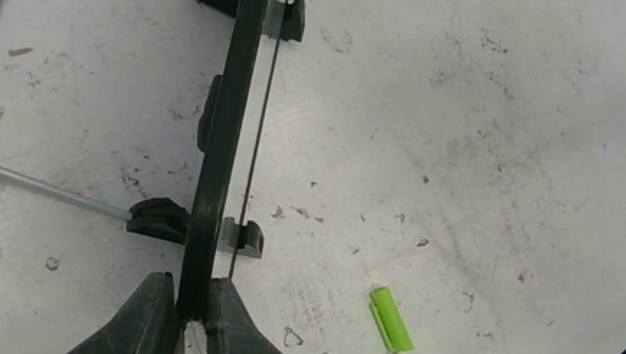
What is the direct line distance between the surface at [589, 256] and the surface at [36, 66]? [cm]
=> 43.8 centimeters
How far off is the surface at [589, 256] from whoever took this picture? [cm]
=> 52.8 centimeters
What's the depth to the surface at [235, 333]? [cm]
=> 10.2 centimeters
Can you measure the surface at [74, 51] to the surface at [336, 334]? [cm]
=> 22.0 centimeters
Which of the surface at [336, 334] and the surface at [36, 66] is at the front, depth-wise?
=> the surface at [36, 66]
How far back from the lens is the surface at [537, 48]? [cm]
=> 55.1 centimeters
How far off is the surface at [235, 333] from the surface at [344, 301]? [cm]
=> 28.7 centimeters
